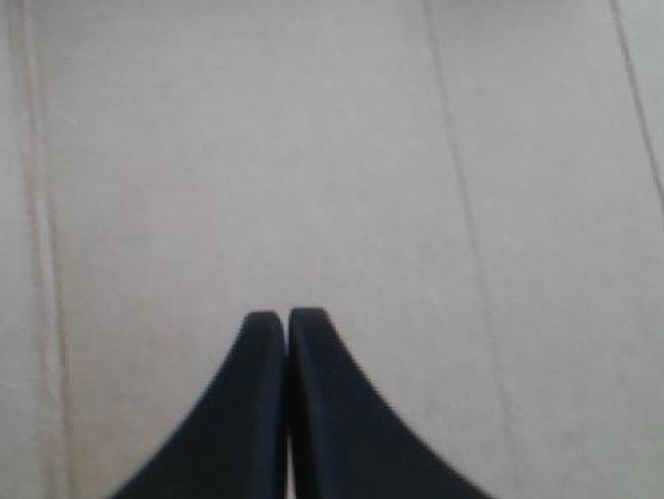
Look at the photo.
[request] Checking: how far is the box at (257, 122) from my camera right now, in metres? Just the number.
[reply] 0.294
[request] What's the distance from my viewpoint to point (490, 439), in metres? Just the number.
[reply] 0.308
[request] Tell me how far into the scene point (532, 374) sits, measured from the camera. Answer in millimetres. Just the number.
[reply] 317
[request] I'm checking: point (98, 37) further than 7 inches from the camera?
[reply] Yes.
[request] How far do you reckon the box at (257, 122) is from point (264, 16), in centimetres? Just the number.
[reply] 4.7
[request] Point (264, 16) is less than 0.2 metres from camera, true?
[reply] No.
